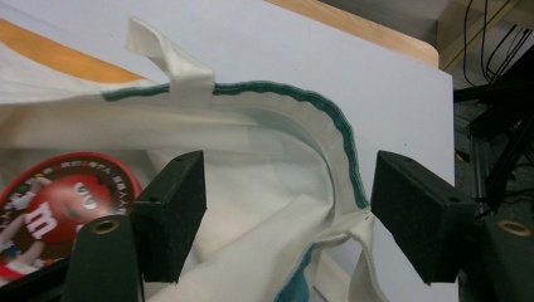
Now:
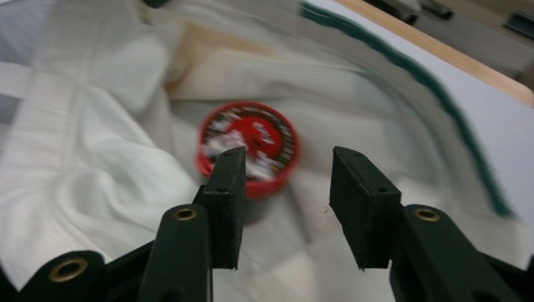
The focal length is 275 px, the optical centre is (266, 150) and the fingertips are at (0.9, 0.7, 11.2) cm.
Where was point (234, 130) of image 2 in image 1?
[42, 203]
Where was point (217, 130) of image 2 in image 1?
[16, 209]
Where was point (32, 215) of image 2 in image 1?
out of view
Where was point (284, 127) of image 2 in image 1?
[117, 179]
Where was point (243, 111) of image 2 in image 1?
[59, 169]
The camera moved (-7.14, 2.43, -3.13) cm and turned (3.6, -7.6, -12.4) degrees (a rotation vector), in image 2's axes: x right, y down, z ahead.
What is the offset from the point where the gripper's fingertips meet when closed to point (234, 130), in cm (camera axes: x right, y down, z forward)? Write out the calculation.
Match in image 1: (42, 203)
Lens distortion: small
With the camera's turn undone = (42, 203) rotated by (-3.6, 7.6, 12.4) degrees = (88, 173)
Shift in x = 88 − 234 = -146 px
Pixels from centre = 88 − 266 = -178 px
Depth = (focal length × move right − pixels from centre × move ahead) / shift = (275 × (-7.14) − (-178) × (-3.13)) / (-146) = (-1963.5 − 557.14) / (-146) = -2520.64 / (-146) = 17.3 cm
Right of the camera = (x − centre x) × depth / focal length = (234 − 266) × 17.3 / 275 = -2.0 cm
Down from the camera = (y − centre y) × depth / focal length = (130 − 150) × 17.3 / 275 = -1.3 cm
From the fingertips = (right, down, depth) − fingertips = (-2.0, -1.3, 17.3) − (0.9, 0.7, 11.2) = (-2.9, -2.0, 6.1) cm
Between the fingers? no
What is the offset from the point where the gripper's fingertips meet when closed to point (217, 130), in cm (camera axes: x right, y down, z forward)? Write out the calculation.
Match in image 1: (16, 209)
Lens distortion: small
With the camera's turn undone = (16, 209) rotated by (-3.6, 7.6, 12.4) degrees = (66, 174)
Shift in x = 66 − 217 = -151 px
Pixels from centre = 66 − 266 = -200 px
Depth = (focal length × move right − pixels from centre × move ahead) / shift = (275 × (-7.14) − (-200) × (-3.13)) / (-151) = (-1963.5 − 626) / (-151) = -2589.5 / (-151) = 17.1 cm
Right of the camera = (x − centre x) × depth / focal length = (217 − 266) × 17.1 / 275 = -3.0 cm
Down from the camera = (y − centre y) × depth / focal length = (130 − 150) × 17.1 / 275 = -1.2 cm
From the fingertips = (right, down, depth) − fingertips = (-3.0, -1.2, 17.1) − (0.9, 0.7, 11.2) = (-3.9, -1.9, 5.9) cm
Between the fingers? no
